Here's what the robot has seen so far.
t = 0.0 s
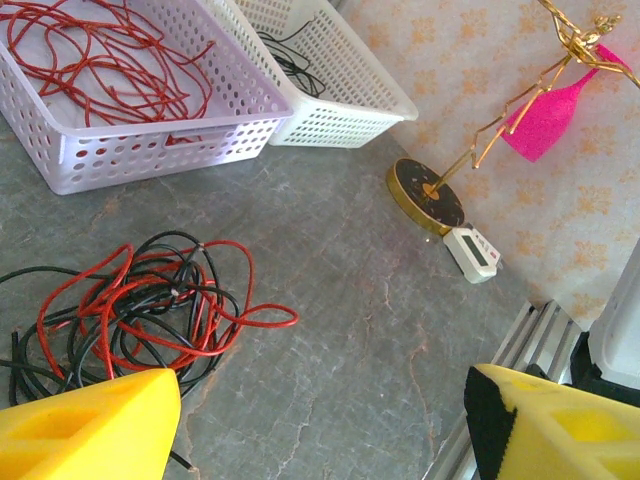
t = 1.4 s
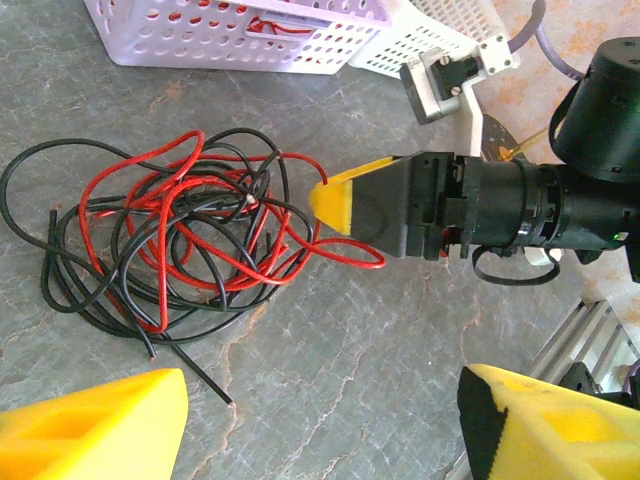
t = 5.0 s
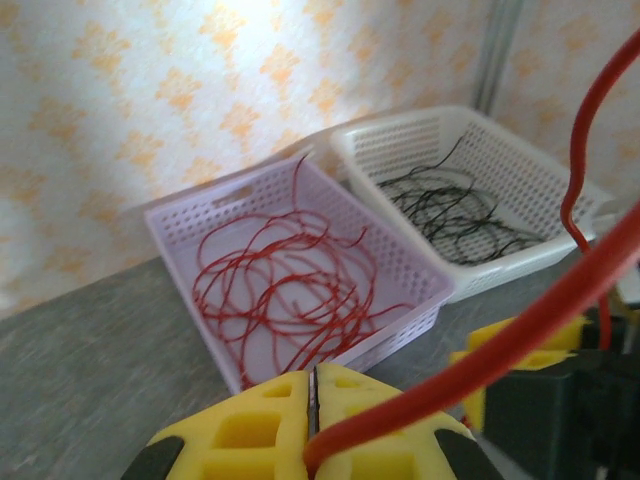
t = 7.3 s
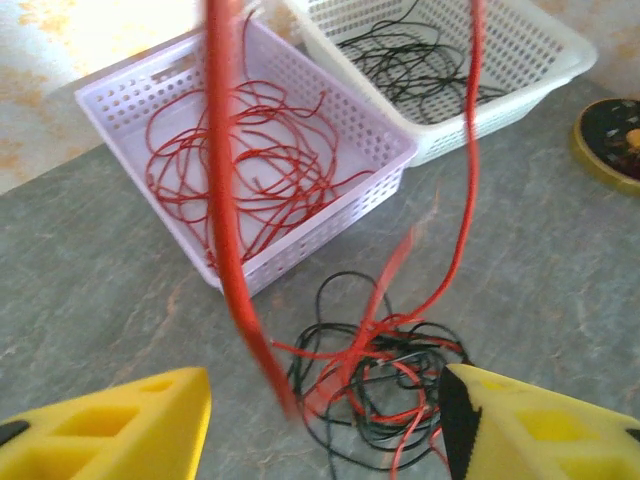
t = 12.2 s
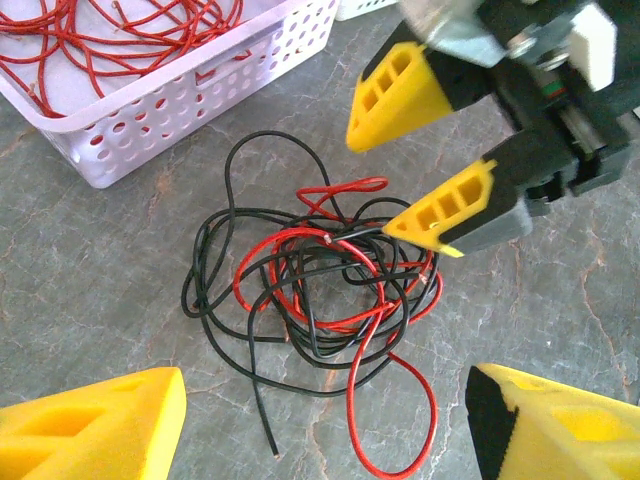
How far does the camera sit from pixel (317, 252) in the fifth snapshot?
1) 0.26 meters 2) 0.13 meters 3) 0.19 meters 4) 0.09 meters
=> 1) 0.26 meters
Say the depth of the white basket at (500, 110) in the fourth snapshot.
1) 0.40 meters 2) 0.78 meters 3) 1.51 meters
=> 1) 0.40 meters
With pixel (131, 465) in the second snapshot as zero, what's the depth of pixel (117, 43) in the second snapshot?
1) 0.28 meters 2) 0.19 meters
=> 2) 0.19 meters
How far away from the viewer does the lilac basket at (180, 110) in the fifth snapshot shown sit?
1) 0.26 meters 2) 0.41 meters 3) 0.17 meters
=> 1) 0.26 meters
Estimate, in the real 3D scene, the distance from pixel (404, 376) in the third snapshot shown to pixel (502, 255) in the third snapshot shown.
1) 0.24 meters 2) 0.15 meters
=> 1) 0.24 meters
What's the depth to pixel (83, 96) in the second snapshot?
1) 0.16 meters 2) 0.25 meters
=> 2) 0.25 meters
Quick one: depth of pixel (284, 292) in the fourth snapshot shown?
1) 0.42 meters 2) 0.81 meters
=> 1) 0.42 meters
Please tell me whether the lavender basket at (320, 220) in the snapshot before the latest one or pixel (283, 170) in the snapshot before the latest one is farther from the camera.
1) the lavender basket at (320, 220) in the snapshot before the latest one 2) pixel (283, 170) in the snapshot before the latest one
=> 2) pixel (283, 170) in the snapshot before the latest one
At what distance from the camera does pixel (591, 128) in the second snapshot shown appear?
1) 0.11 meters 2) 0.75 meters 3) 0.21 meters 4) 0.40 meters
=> 3) 0.21 meters
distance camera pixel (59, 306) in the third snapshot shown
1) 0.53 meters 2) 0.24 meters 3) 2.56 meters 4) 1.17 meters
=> 1) 0.53 meters
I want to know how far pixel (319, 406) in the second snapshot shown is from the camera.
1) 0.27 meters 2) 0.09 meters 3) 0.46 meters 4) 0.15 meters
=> 1) 0.27 meters
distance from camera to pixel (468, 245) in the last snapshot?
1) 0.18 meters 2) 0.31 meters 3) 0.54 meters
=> 1) 0.18 meters
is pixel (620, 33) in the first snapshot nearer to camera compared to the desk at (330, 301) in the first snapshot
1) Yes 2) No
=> 2) No
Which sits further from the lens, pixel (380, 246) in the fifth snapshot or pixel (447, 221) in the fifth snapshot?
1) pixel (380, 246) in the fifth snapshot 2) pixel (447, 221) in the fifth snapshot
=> 1) pixel (380, 246) in the fifth snapshot
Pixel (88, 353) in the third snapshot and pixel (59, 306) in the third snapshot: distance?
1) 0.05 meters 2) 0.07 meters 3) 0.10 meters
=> 3) 0.10 meters
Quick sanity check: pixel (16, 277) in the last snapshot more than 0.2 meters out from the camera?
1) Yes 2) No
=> 1) Yes
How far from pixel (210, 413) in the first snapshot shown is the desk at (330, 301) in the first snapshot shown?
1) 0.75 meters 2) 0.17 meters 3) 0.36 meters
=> 2) 0.17 meters
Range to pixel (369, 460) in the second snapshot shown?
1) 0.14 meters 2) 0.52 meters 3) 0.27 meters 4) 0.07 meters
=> 3) 0.27 meters
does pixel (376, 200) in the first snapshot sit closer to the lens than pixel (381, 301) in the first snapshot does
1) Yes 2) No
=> 2) No
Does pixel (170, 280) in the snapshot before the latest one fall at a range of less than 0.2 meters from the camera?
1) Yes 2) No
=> 2) No
